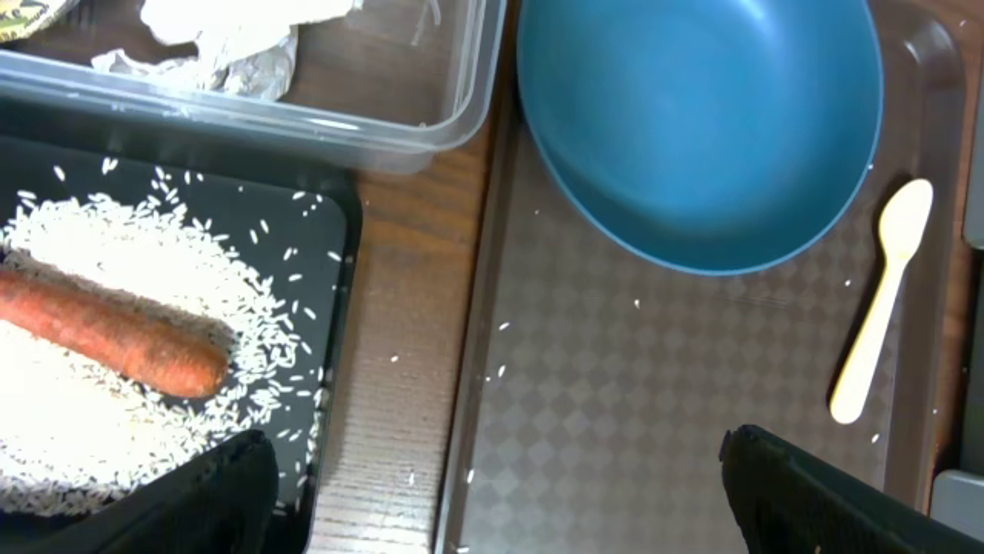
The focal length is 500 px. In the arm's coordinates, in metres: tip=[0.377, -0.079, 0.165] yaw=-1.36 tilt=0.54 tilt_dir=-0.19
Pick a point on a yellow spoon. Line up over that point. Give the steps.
Yellow spoon: at (907, 210)
Spot straight below the gripper: (419, 352)
Gap right in the image ≈ 0.305 m
Gap up in the image ≈ 0.087 m
Image right, in the arm's axes = (cos(yaw), sin(yaw)) = (cos(-1.36), sin(-1.36)) = (0.209, -0.978)
Image up, in the arm's axes = (-sin(yaw), cos(yaw)) = (0.978, 0.209)
Move = gap right * image right + gap up * image up = 0.305 * (0.209, -0.978) + 0.087 * (0.978, 0.209) = (0.149, -0.280) m
New position = tip + move = (0.377, -0.079) + (0.149, -0.280) = (0.526, -0.359) m
Length of the move = sqrt(0.149^2 + (-0.280)^2) = 0.317 m
Lined up to begin with (within 0.02 m)? 0.317 >= 0.02, so no
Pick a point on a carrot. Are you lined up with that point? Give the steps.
Carrot: at (162, 356)
Spot straight below the gripper: (419, 352)
Gap right in the image ≈ -0.112 m
Gap up in the image ≈ 0.002 m
Image right, in the arm's axes = (cos(yaw), sin(yaw)) = (cos(-1.36), sin(-1.36)) = (0.209, -0.978)
Image up, in the arm's axes = (-sin(yaw), cos(yaw)) = (0.978, 0.209)
Move = gap right * image right + gap up * image up = -0.112 * (0.209, -0.978) + 0.002 * (0.978, 0.209) = (-0.021, 0.110) m
New position = tip + move = (0.377, -0.079) + (-0.021, 0.110) = (0.356, 0.031) m
Length of the move = sqrt((-0.021)^2 + 0.110^2) = 0.112 m
Lined up (within 0.02 m)? 0.112 >= 0.02, so no
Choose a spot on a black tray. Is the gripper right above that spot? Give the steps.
Black tray: at (53, 136)
Spot straight below the gripper: (419, 352)
Gap right in the image ≈ -0.168 m
Gap up in the image ≈ 0.100 m
Image right, in the arm's axes = (cos(yaw), sin(yaw)) = (cos(-1.36), sin(-1.36)) = (0.209, -0.978)
Image up, in the arm's axes = (-sin(yaw), cos(yaw)) = (0.978, 0.209)
Move = gap right * image right + gap up * image up = -0.168 * (0.209, -0.978) + 0.100 * (0.978, 0.209) = (0.063, 0.185) m
New position = tip + move = (0.377, -0.079) + (0.063, 0.185) = (0.440, 0.106) m
Length of the move = sqrt(0.063^2 + 0.185^2) = 0.195 m
Lined up (within 0.02 m)? 0.195 >= 0.02, so no
